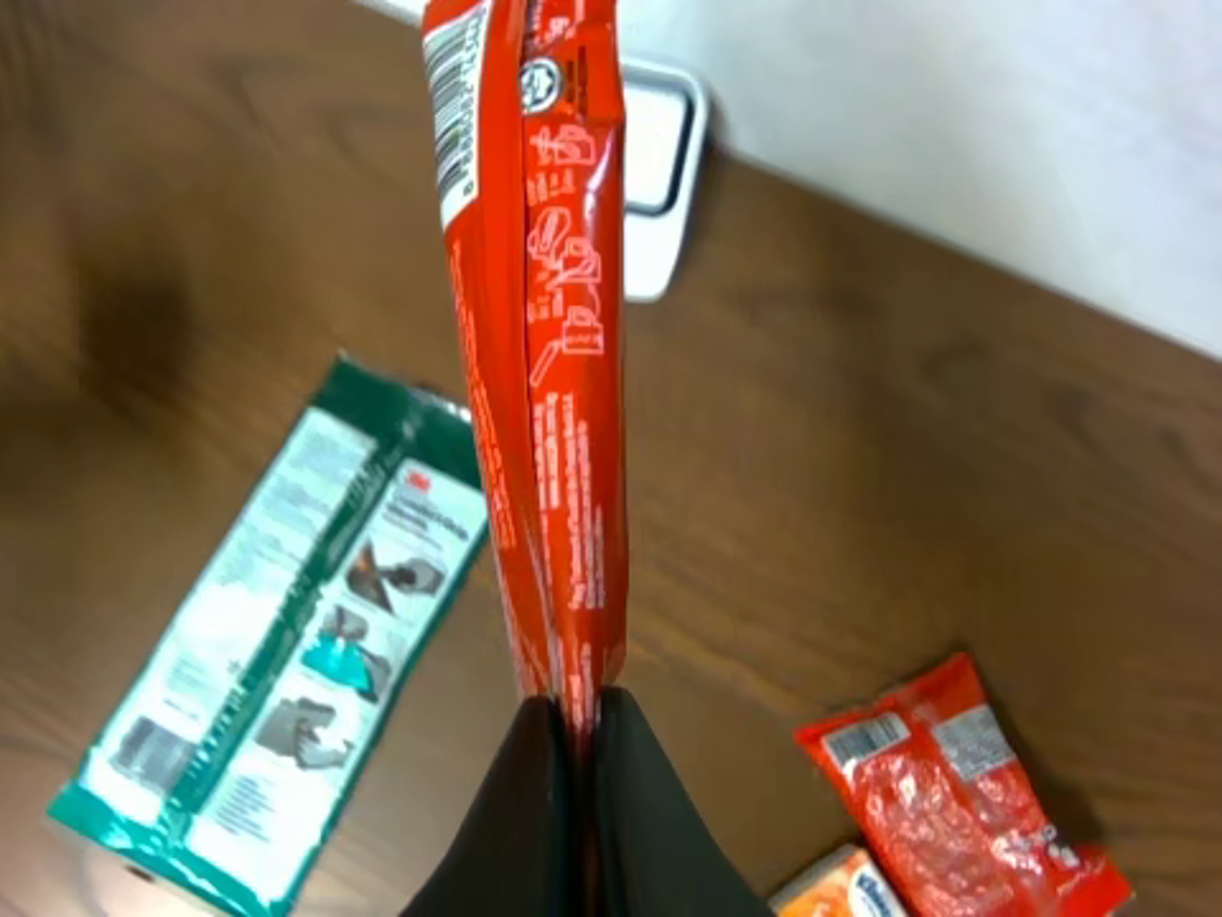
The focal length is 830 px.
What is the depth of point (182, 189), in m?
0.554
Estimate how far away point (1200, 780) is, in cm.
48.7
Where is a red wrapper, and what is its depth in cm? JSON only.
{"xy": [525, 80], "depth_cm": 8.1}
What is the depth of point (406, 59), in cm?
59.6
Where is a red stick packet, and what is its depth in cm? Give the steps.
Location: (915, 755)
Endpoints: (887, 869), (1025, 772)
Size in the image = sqrt((1025 - 887)^2 + (869 - 772)^2) = 169 px
Real size: about 8.8 cm
Distance from the camera = focal length * real size / size in the image = 830 * 8.8 / 169 = 43.2 cm
